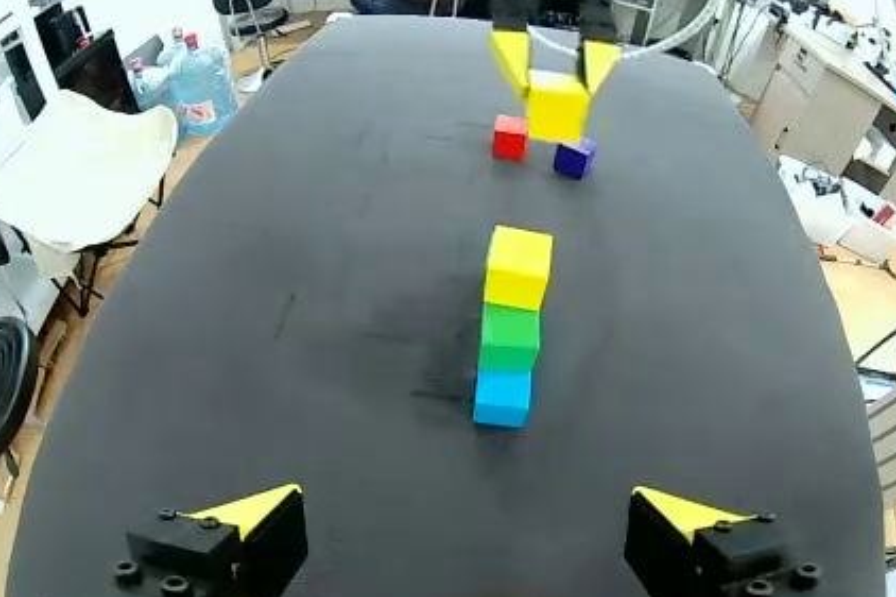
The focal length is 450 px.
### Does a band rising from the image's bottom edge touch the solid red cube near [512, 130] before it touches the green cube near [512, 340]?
no

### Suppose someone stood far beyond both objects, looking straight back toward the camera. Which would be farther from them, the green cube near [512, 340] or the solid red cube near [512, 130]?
the green cube

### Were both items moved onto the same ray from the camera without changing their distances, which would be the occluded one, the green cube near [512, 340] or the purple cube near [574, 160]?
the purple cube

